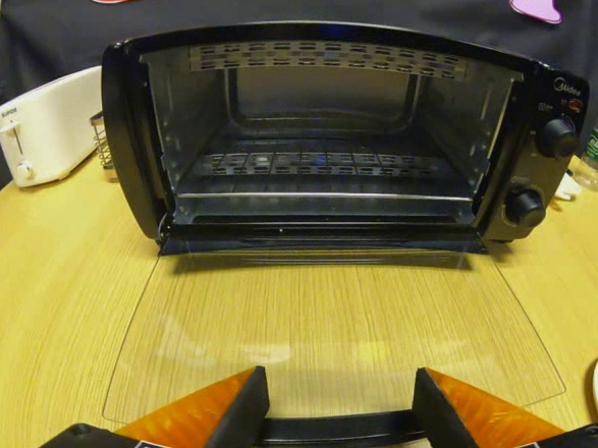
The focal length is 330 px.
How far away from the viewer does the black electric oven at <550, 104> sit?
Approximately 14.7 centimetres.
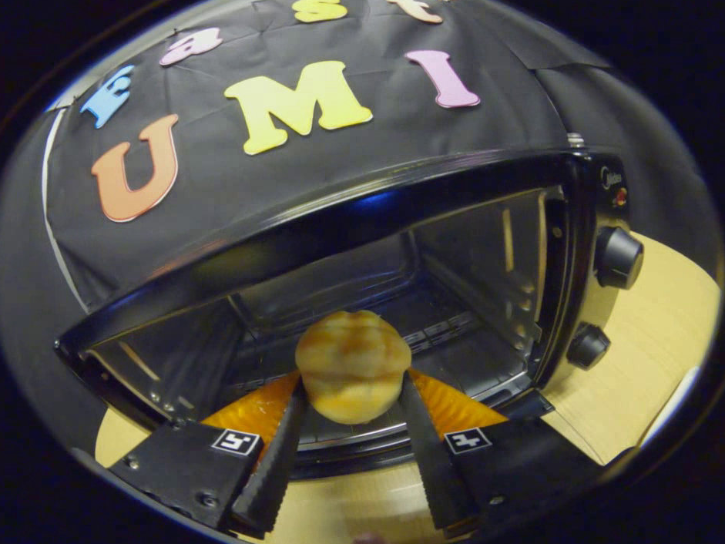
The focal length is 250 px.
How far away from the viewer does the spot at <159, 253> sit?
Approximately 45.1 centimetres.
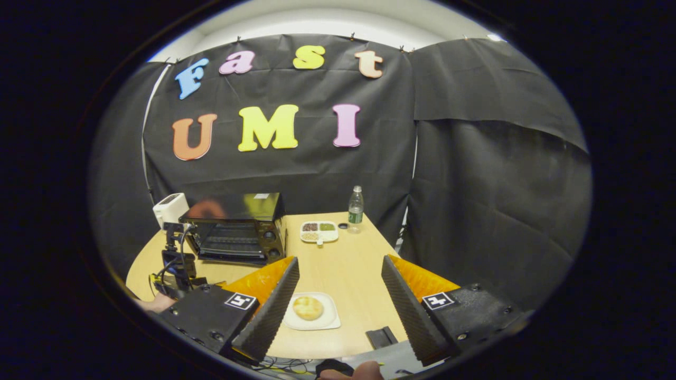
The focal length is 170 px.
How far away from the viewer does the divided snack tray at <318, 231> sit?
Approximately 66.6 centimetres.
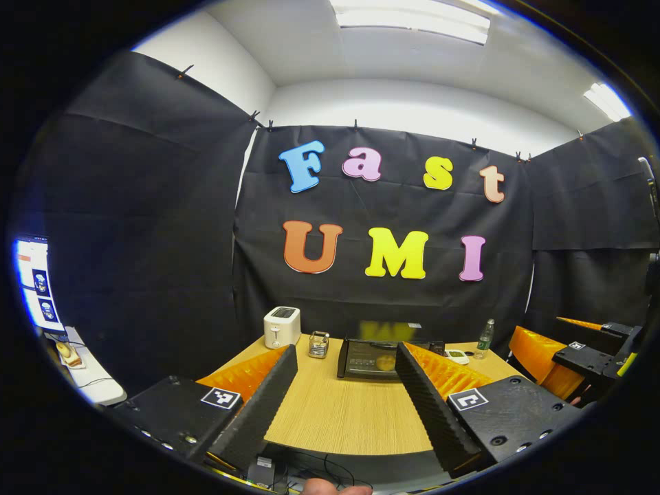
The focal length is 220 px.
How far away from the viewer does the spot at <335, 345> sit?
Approximately 83.0 centimetres.
